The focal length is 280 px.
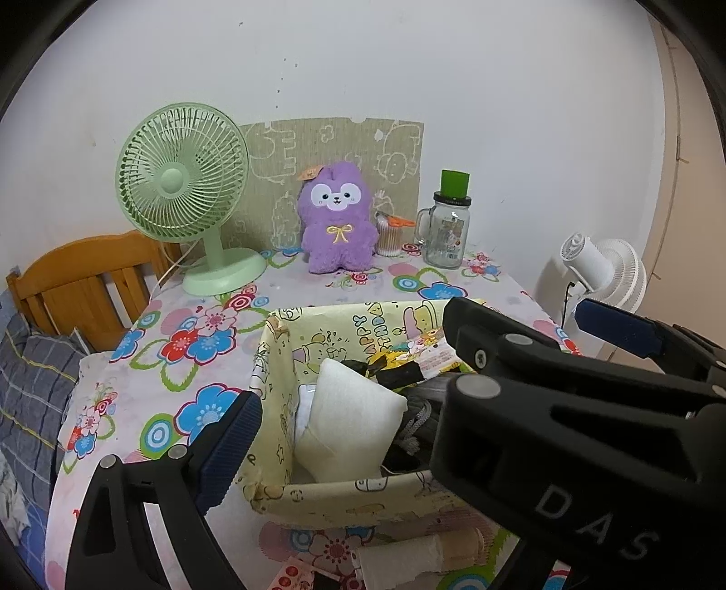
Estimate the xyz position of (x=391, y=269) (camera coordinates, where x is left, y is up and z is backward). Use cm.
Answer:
(-4.8, 8.7, -51.0)

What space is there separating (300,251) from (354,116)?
309mm

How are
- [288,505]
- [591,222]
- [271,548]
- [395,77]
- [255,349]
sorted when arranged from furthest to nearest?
[591,222] → [395,77] → [255,349] → [271,548] → [288,505]

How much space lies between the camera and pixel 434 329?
233 millimetres

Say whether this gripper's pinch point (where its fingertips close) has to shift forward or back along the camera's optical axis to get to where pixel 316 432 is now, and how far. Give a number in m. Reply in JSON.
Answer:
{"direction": "forward", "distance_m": 0.057}

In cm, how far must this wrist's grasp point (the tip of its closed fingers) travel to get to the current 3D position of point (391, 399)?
5.1

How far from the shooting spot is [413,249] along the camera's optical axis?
0.595 metres

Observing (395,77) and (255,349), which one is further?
(395,77)

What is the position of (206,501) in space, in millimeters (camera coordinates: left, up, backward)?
(47, -55, -60)

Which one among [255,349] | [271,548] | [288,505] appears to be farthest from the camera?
[255,349]

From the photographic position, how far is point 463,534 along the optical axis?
0.491 feet

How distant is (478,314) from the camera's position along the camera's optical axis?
84mm

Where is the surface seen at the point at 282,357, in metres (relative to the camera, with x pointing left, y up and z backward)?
(0.068, -0.033, -0.221)

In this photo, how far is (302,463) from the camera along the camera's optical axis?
19.3 centimetres

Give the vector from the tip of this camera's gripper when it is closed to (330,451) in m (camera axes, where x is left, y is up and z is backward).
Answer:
(0.024, -0.058, -0.047)

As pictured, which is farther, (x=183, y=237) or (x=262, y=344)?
(x=183, y=237)

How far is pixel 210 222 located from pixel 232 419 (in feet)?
1.222

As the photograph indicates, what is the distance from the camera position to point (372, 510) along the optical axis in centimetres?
12.1

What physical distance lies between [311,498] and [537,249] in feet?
2.746

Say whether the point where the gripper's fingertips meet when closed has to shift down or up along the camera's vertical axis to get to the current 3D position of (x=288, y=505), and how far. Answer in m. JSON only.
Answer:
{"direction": "down", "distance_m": 0.051}

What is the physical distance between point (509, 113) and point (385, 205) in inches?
15.57

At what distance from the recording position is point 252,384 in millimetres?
159

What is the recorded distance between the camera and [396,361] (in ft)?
0.676

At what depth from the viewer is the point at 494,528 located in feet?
0.518

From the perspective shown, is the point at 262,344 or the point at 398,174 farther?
the point at 398,174

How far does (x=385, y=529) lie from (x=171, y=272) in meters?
0.636

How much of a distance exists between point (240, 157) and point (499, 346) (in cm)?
39.8
